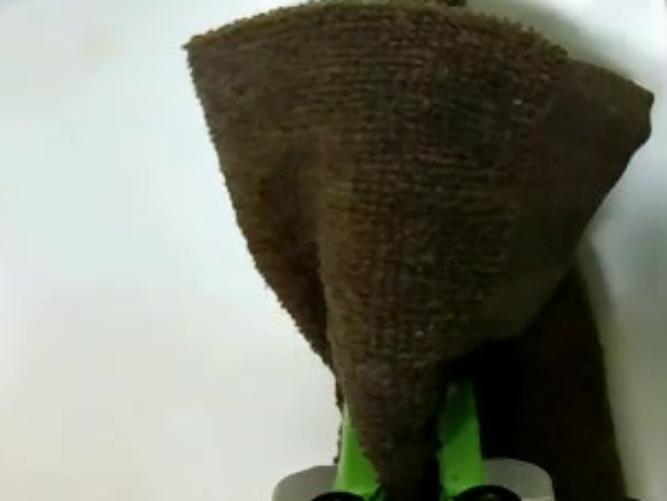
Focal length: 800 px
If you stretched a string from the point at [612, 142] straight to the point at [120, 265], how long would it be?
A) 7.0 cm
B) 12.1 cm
B
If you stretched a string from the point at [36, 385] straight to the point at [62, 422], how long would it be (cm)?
1.3 cm.
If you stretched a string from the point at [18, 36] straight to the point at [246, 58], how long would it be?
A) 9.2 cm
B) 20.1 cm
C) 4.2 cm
A
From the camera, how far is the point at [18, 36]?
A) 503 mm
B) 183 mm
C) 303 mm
B
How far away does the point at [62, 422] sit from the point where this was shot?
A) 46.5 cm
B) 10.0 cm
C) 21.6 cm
C
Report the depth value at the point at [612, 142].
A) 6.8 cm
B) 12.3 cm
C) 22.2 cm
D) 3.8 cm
B
